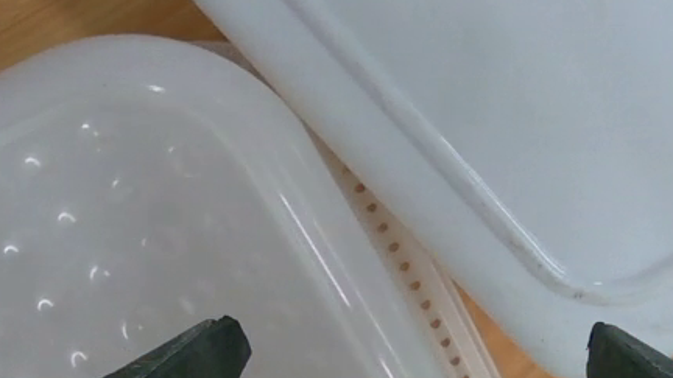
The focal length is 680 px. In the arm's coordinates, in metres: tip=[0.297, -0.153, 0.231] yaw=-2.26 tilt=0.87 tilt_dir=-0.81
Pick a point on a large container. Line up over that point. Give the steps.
Large container: pixel (100, 206)
Where the gripper would land: (373, 305)
Offset right in the image ≈ -0.084 m
Offset up in the image ≈ 0.030 m
Image right, in the arm's axes = (cos(yaw), sin(yaw)) = (cos(-2.26), sin(-2.26)) = (-0.636, -0.772)
Image up, in the arm's axes = (-sin(yaw), cos(yaw)) = (0.772, -0.636)
Move = offset right × image right + offset up × image up = -0.084 × (-0.636, -0.772) + 0.030 × (0.772, -0.636) = (0.077, 0.046) m
New position = tip + move = (0.297, -0.153) + (0.077, 0.046) = (0.374, -0.107) m
Length of the move = √(0.077² + 0.046²) = 0.090 m
Lined up before the move (within 0.02 m)? 0.090 ≥ 0.02, so no
